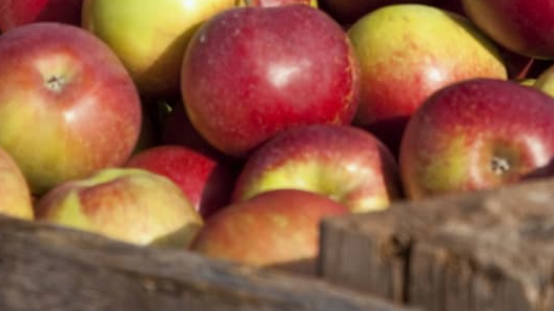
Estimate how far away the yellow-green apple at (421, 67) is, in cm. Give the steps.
Endpoints: (355, 123), (489, 40)
True size ≈ 20.0 cm
Size in the image = √((489 - 355)² + (123 - 40)²) = 158 px
Focal length ≈ 1660 px
Distance = focal length × true size / size in the image = 1660 × 20.0 / 158 = 210.1 cm
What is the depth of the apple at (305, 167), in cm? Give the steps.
Endpoints: (244, 163), (397, 179)
True size ≈ 17.0 cm
Size in the image = √((397 - 244)² + (179 - 163)²) = 154 px
Distance = focal length × true size / size in the image = 1660 × 17.0 / 154 = 183.2 cm
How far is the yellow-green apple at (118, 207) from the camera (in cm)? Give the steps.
Endpoints: (48, 191), (199, 230)
True size ≈ 16.5 cm
Size in the image = √((199 - 48)² + (230 - 191)²) = 156 px
Distance = focal length × true size / size in the image = 1660 × 16.5 / 156 = 175.6 cm
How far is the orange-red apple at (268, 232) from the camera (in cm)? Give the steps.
Endpoints: (191, 245), (346, 208)
True size ≈ 15.4 cm
Size in the image = √((346 - 191)² + (245 - 208)²) = 159 px
Distance = focal length × true size / size in the image = 1660 × 15.4 / 159 = 160.8 cm
